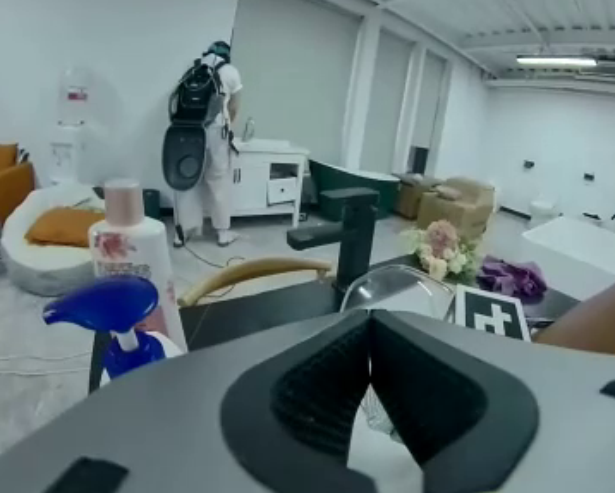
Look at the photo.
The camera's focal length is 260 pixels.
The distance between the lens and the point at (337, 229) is 1.4 ft.
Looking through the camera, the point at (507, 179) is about 12.8 ft away.
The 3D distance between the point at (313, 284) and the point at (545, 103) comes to 17.3 ft.
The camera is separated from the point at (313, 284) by 1.6 ft.
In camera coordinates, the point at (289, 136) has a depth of 9.3 ft.
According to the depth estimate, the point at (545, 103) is 9.3 ft from the camera.
